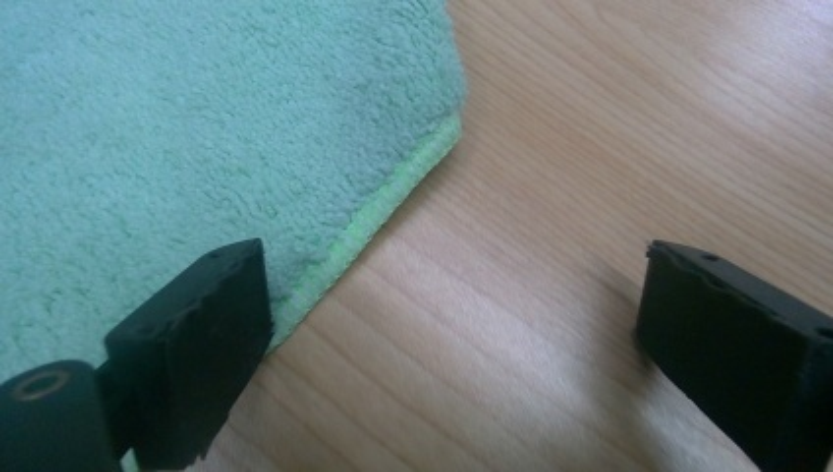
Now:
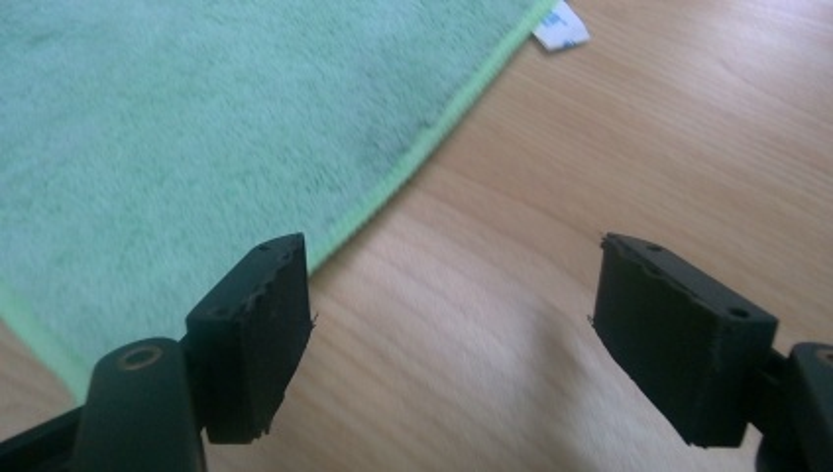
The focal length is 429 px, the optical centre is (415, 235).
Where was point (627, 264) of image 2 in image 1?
on the gripper
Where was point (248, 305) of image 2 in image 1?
on the gripper
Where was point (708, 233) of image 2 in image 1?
out of view
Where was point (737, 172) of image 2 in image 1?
out of view
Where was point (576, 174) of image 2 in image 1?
hidden
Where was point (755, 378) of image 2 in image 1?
on the gripper
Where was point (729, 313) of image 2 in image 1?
on the gripper
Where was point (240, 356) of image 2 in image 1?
on the gripper
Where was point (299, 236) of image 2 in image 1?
on the gripper
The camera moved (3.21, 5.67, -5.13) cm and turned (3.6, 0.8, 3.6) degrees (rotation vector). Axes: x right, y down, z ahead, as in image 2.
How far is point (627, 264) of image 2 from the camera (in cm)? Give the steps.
Match in image 1: it moves with the camera, so can't triangulate
Depth ≈ 8.4 cm
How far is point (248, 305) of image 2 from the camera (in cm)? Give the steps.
Match in image 1: it moves with the camera, so can't triangulate
Depth ≈ 6.7 cm
